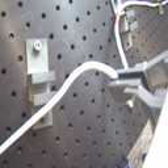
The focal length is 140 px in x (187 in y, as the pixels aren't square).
[request] Which one is less deep in the scene, the spot at <15, 116> or the spot at <83, 92>?
[reply] spot at <15, 116>
[request] Tell me the distance between the camera and the spot at <45, 138>. [inches] Leave out the unit.
[reply] 7.0
[request] Could you estimate how far the spot at <71, 137> is from the camera, in inches? Leave out the unit.
[reply] 8.0
[request] Tell me the distance between the camera and the spot at <96, 101>. [inches] Leave out the unit.
[reply] 9.0
[request] does the spot at <80, 24> sit further than 4.7 in away from the lens
[reply] Yes.
